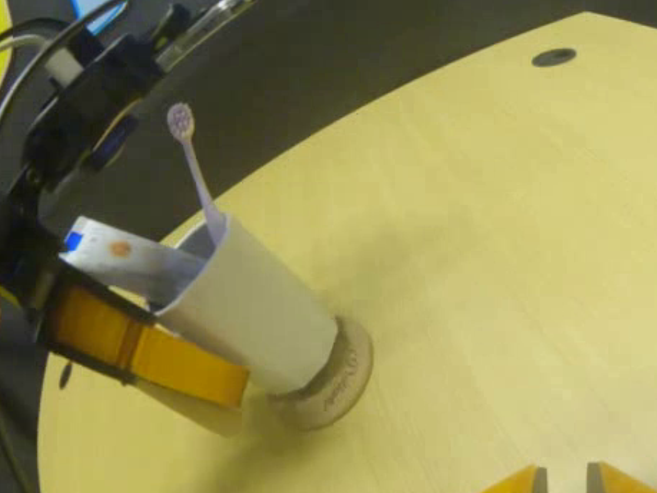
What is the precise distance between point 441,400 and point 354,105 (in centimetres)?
51.6

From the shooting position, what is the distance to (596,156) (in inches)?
11.71

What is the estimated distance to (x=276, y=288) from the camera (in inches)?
9.97

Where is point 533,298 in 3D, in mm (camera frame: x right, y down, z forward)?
(119, 35, 248)

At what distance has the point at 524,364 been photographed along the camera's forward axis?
8.73 inches

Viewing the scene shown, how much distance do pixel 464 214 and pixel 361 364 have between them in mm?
148

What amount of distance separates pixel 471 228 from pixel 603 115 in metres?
0.168

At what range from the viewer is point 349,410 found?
280mm

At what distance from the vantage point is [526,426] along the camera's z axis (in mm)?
198

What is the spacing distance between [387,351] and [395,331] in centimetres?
1.7

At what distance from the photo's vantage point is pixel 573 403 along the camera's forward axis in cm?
18.8

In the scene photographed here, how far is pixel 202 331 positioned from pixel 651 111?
1.231 ft

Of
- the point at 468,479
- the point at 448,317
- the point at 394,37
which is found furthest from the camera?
the point at 394,37

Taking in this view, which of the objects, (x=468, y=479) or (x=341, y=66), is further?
(x=341, y=66)

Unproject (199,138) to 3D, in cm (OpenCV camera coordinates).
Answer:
(-20.9, -17.3, 66.0)

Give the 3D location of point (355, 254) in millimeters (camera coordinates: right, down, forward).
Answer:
(23, 7, 386)

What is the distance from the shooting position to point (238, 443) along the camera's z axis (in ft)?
1.058

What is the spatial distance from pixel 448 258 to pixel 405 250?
4.3 cm

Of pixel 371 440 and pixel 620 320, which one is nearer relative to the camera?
pixel 620 320

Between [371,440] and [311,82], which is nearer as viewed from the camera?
[371,440]

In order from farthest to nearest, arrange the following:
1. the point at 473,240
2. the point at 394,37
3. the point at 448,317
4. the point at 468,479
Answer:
the point at 394,37 > the point at 473,240 > the point at 448,317 > the point at 468,479

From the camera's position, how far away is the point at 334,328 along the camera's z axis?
0.285 m

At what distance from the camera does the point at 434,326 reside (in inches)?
11.11
